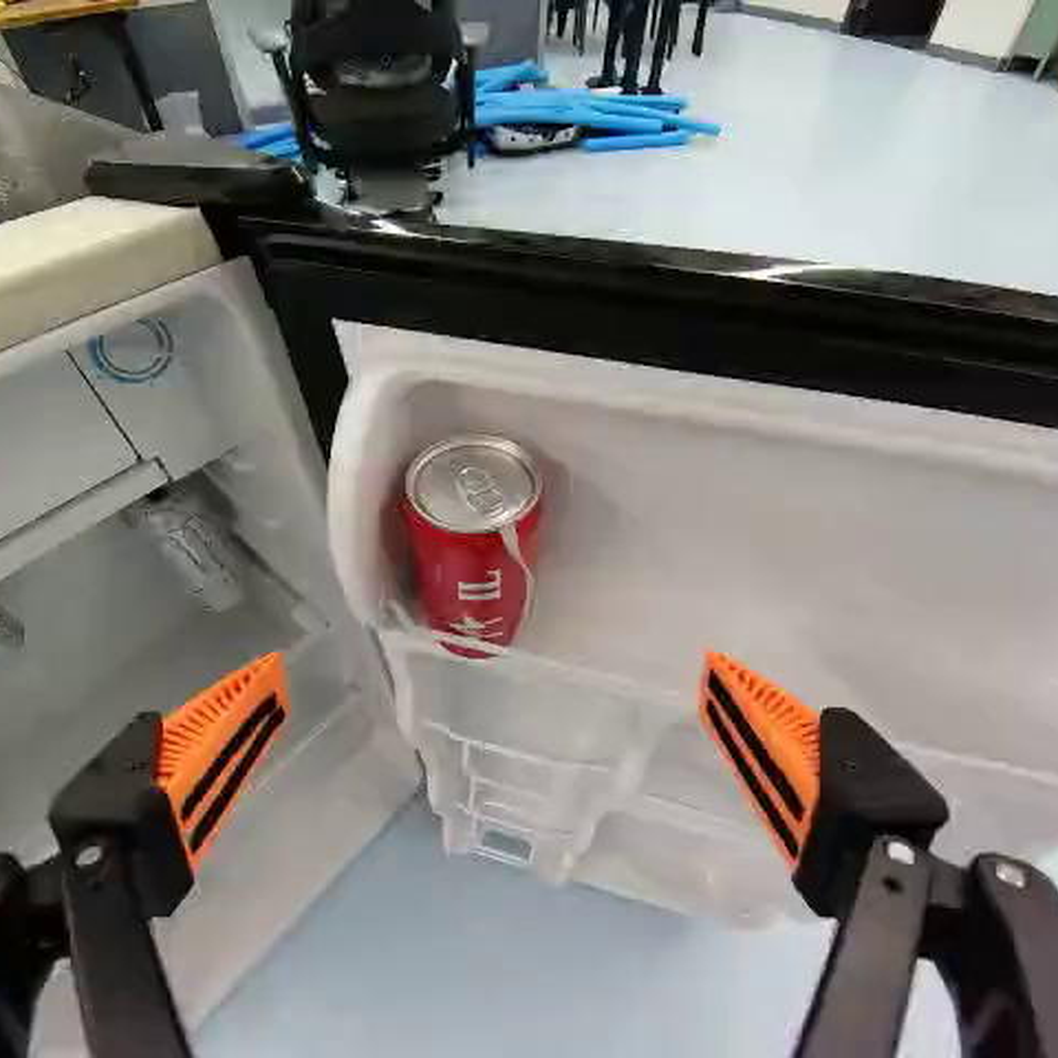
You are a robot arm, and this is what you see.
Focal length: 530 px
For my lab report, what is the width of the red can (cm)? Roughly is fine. about 5 centimetres
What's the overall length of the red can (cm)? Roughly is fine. about 10 centimetres
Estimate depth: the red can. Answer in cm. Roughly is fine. about 20 centimetres
